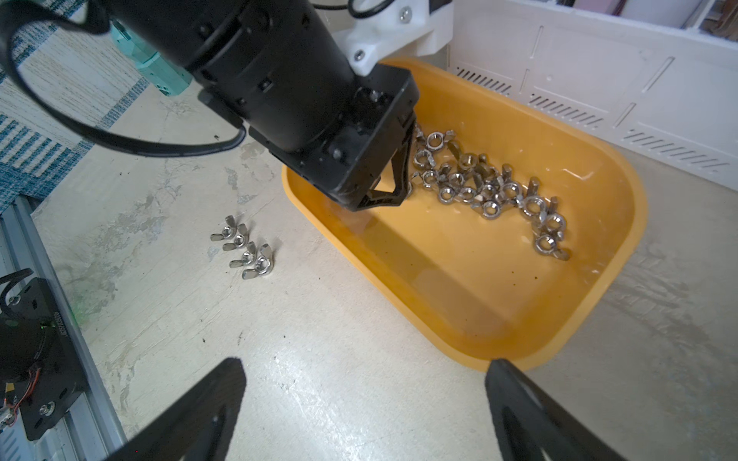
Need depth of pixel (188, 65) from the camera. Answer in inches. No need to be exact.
Approx. 4 inches.
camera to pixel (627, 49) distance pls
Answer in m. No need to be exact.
Approx. 0.17 metres.
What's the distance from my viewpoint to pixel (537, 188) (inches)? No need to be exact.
Approx. 9 inches.
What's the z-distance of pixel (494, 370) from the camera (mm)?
Approx. 92 millimetres.
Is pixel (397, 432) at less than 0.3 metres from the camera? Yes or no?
Yes.
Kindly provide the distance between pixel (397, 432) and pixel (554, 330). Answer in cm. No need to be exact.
Approx. 14 centimetres.
